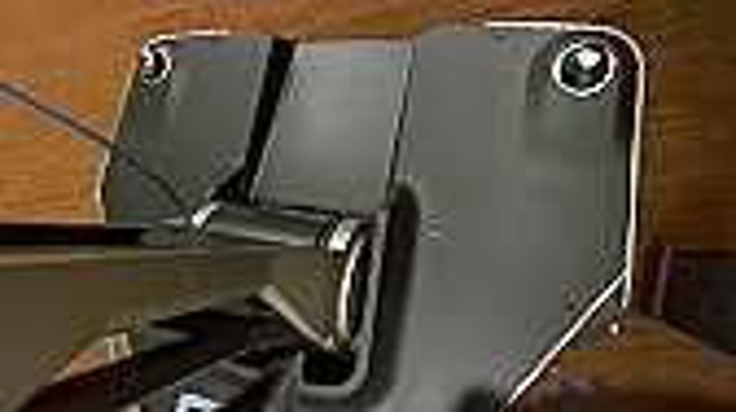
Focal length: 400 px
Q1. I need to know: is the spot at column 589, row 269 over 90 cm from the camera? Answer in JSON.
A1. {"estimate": false}

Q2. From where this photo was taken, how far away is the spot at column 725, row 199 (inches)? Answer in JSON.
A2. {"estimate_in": 21.7}

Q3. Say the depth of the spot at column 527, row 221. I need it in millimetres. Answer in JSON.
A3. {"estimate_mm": 398}

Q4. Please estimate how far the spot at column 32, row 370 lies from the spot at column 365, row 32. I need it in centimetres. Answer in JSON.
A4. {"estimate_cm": 71.9}

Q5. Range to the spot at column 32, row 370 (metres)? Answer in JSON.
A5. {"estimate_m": 0.147}

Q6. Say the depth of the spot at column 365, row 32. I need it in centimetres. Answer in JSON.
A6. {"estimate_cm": 74.1}

